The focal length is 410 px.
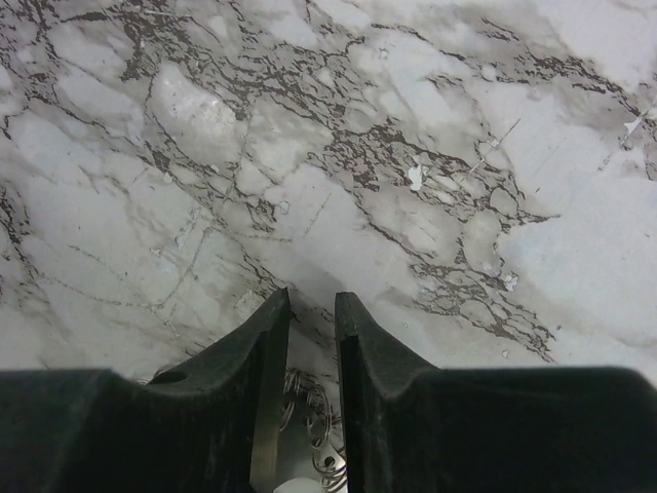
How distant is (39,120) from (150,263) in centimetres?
6.3

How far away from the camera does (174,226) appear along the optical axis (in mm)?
149

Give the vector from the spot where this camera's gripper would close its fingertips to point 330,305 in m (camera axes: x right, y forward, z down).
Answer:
(0.007, 0.006, 0.004)

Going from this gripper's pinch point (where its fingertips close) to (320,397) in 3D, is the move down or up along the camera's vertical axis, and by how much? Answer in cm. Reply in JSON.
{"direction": "down", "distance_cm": 4.1}

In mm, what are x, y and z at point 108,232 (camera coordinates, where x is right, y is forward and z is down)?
(-82, 148, -6)

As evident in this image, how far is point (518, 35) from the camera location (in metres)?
0.147

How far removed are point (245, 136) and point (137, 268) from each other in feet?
0.208

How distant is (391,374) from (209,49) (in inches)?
5.04

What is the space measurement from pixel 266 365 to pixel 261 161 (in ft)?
0.268

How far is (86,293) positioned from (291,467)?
0.342 ft

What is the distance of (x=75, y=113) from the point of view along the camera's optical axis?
14.3 cm

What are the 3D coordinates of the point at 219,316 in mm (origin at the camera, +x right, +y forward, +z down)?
(-42, 153, 26)

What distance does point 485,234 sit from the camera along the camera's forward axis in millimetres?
155

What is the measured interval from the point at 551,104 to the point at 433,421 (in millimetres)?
155

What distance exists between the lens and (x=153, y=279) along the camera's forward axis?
0.493 feet

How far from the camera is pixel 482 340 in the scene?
15.9 centimetres

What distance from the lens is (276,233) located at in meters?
0.151

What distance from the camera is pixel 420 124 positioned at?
14.9 centimetres

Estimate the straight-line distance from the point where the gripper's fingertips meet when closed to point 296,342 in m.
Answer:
0.020

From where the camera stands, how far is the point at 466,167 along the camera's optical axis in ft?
0.498

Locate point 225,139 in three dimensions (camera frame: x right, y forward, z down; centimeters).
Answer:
(-3.8, 14.6, -4.0)

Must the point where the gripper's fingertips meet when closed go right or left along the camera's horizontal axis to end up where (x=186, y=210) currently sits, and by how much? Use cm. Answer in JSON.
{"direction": "left", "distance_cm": 4.6}
